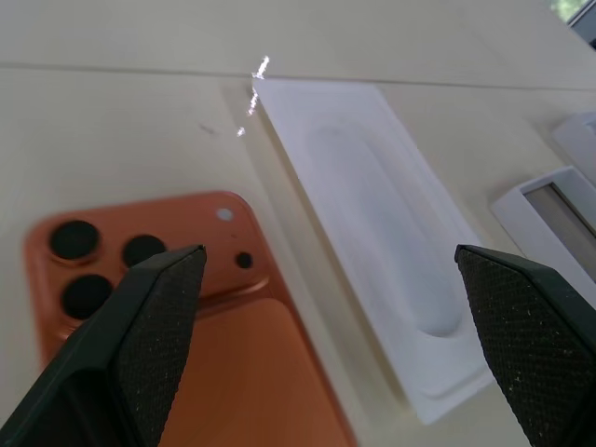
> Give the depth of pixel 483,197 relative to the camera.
0.238m
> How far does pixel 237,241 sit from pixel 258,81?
0.113m
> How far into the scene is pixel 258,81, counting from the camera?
0.209m
